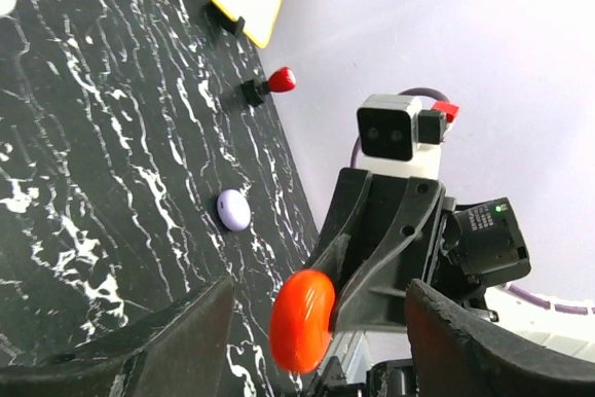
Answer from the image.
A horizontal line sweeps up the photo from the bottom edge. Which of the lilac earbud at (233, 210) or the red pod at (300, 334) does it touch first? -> The red pod.
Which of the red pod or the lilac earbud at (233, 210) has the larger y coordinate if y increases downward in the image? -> The red pod.
